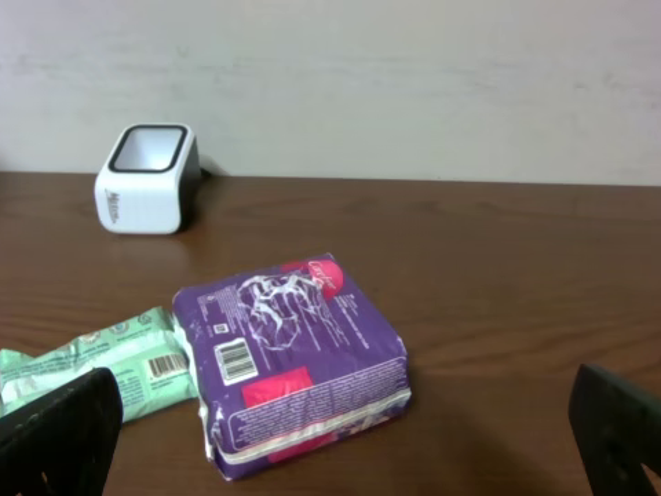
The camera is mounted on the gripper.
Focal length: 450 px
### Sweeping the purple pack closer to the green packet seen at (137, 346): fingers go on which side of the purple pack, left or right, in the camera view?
Right

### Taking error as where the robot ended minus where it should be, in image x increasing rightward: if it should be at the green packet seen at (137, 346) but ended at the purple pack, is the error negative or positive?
Positive

